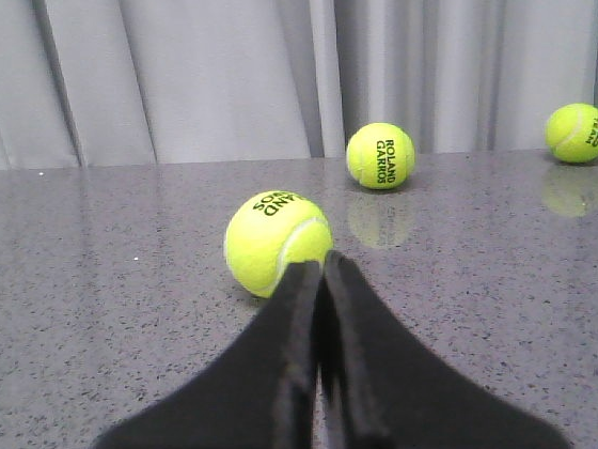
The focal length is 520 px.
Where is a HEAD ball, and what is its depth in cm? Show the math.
Pixel: (579, 133)
Opposite edges: (578, 103), (578, 164)
Span in pixels = 164 - 103 = 61 px
Actual span ≈ 6.6 cm
Distance = focal length × actual span / span in pixels = 520 × 6.6 / 61 = 56.3 cm
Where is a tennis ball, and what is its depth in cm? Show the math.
Pixel: (278, 242)
Opposite edges: (229, 266), (320, 209)
Span in pixels = √((320 - 229)² + (266 - 209)²) = 107 px
Actual span ≈ 6.7 cm
Distance = focal length × actual span / span in pixels = 520 × 6.7 / 107 = 32.6 cm
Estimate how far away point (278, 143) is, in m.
0.667
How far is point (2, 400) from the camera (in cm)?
25.9
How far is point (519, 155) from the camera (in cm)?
63.2
